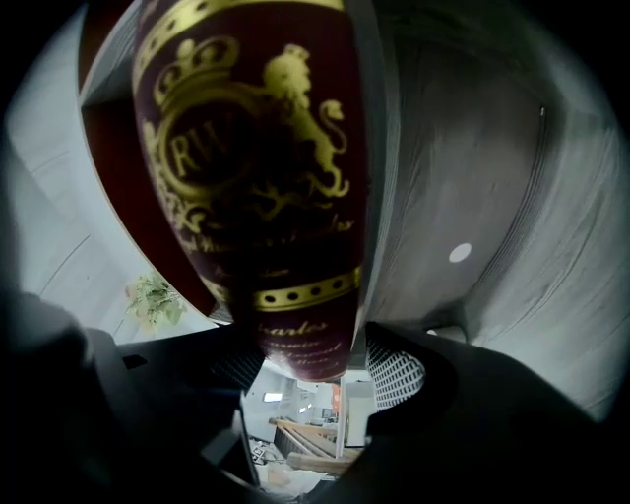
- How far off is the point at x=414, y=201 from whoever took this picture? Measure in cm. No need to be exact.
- Roughly 18 cm.
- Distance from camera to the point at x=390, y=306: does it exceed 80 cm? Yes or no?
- No.
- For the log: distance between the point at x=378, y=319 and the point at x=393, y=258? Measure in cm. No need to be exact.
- Roughly 24 cm.
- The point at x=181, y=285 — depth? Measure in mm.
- Roughly 153 mm.
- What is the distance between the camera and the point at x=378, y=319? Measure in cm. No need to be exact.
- Roughly 39 cm.
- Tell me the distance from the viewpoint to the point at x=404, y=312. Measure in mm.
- Roughly 362 mm.
